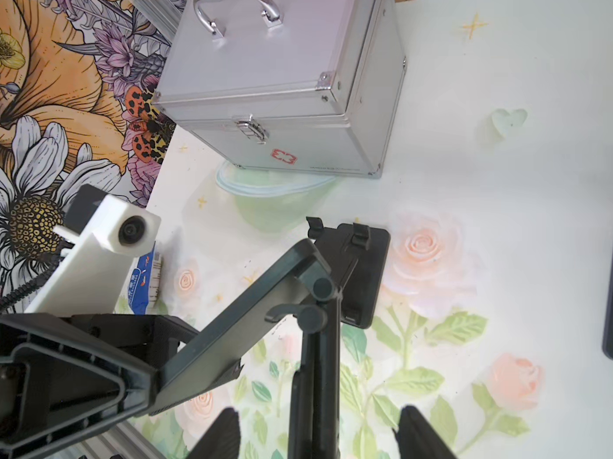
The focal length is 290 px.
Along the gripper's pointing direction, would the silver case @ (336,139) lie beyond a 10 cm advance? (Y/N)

Y.

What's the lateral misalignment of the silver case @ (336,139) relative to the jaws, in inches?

right 0.6

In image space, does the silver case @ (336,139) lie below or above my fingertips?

Above.

